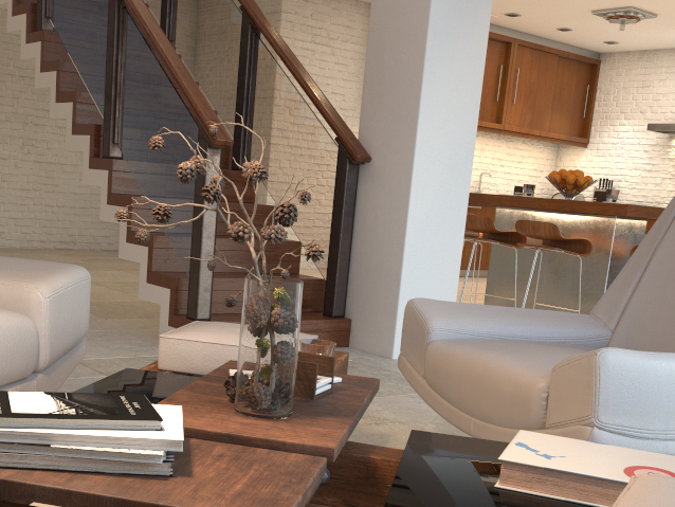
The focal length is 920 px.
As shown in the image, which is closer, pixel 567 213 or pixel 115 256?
pixel 567 213

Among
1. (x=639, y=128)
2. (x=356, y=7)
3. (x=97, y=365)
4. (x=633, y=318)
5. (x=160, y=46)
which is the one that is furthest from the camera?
(x=639, y=128)

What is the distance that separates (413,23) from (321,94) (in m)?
0.71

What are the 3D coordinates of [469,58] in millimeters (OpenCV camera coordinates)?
(676, -993, 5003)

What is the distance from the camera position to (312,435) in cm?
173

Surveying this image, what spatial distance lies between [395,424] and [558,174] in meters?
3.81

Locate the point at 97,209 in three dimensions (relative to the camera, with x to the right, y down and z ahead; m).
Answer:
(-2.60, -0.48, 10.02)

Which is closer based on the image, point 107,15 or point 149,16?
point 149,16

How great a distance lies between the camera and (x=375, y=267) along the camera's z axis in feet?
16.5

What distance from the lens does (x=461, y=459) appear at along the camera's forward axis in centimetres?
181

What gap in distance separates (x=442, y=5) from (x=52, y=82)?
8.18 ft

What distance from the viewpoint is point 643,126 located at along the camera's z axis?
11.6 meters

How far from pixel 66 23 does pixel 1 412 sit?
15.7 ft

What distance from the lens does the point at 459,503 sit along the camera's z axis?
60.5 inches

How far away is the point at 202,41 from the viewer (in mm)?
6250

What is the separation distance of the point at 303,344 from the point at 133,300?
429 centimetres

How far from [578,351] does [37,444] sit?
6.13ft

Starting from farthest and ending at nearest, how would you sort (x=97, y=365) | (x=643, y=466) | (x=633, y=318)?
(x=97, y=365) > (x=633, y=318) > (x=643, y=466)

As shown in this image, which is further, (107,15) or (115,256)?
(115,256)

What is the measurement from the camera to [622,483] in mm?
1581

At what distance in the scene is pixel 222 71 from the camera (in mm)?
6063

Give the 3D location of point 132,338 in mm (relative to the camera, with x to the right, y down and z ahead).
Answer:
(-1079, 443, 4794)

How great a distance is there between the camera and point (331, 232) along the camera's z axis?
515 cm
